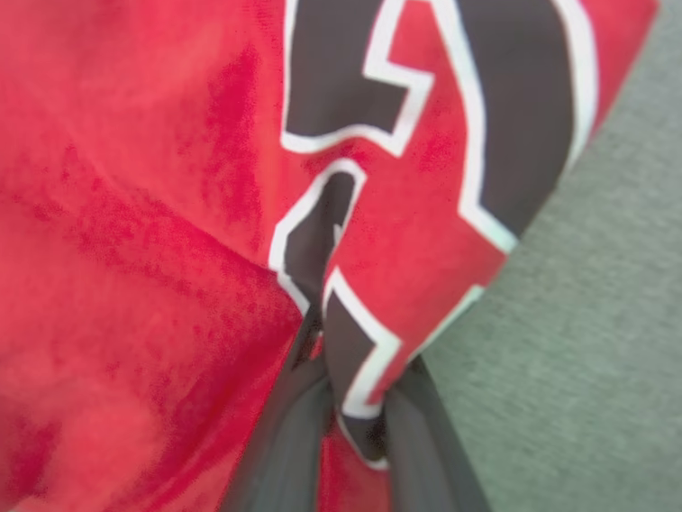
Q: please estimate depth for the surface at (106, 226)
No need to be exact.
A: about 11 centimetres
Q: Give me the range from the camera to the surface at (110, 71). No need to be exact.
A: about 10 centimetres
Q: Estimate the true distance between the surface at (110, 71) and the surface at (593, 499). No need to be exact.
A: about 16 centimetres
